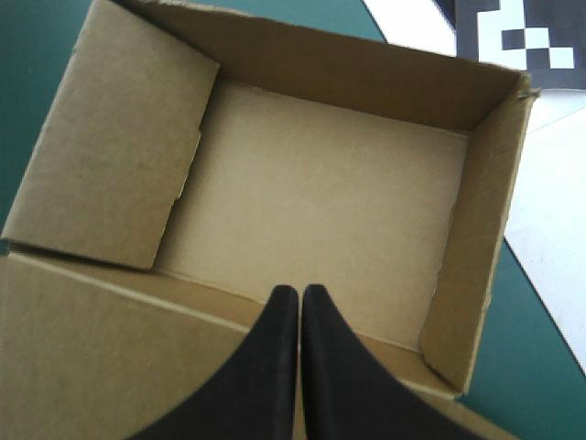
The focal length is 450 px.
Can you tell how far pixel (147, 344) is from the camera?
The depth is 24.9 cm.

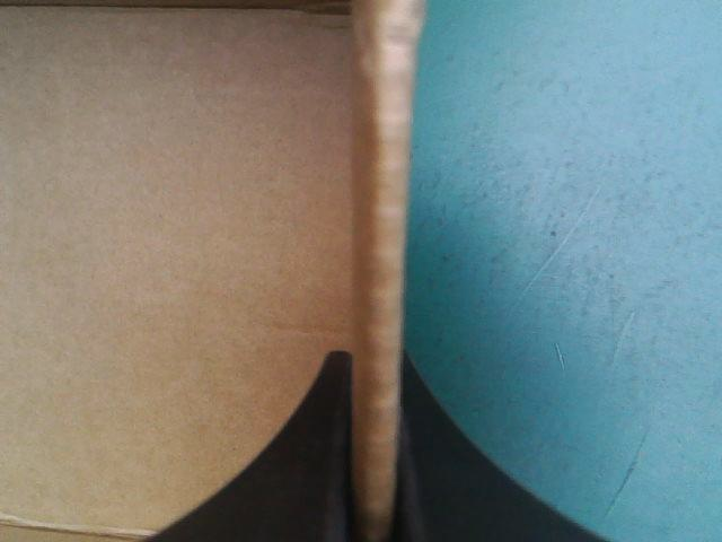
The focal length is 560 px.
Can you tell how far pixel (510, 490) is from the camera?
The depth is 7.1 cm.

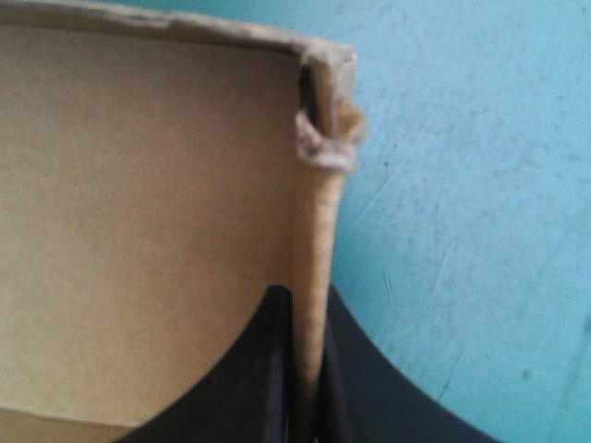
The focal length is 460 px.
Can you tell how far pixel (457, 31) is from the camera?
The depth is 21.1 cm.

